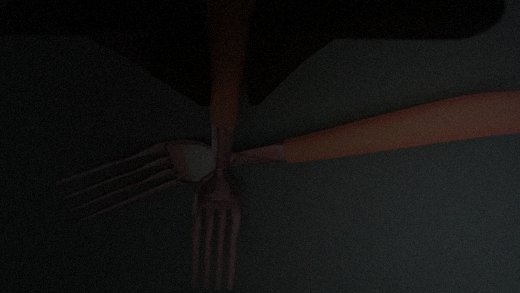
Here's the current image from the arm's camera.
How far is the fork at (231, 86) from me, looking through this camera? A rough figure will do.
approximately 0.10 meters
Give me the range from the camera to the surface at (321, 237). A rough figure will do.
approximately 0.15 meters
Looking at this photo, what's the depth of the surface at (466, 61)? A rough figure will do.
approximately 0.11 meters
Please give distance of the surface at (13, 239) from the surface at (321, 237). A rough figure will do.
approximately 0.15 meters
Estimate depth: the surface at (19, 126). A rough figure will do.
approximately 0.10 meters
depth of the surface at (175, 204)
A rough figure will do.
approximately 0.13 meters
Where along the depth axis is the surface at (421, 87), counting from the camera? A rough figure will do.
approximately 0.11 meters
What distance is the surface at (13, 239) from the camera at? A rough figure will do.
approximately 0.13 meters
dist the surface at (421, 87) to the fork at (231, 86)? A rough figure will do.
approximately 0.08 meters
